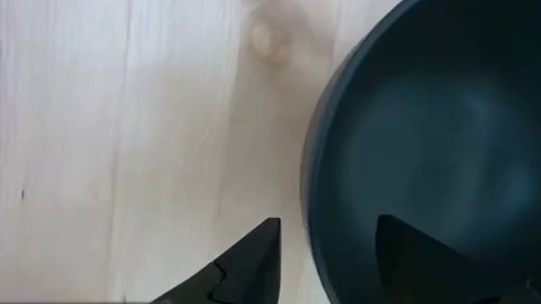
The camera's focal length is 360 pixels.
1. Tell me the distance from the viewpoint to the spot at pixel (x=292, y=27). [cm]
17.6 centimetres
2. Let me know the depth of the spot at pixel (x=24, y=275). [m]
0.168 metres
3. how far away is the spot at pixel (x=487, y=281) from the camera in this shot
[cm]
6.2 centimetres
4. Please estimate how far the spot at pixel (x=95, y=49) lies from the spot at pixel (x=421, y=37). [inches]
5.5 inches
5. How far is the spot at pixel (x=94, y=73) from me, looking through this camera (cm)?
16.3 centimetres
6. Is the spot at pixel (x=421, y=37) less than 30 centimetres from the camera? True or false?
True
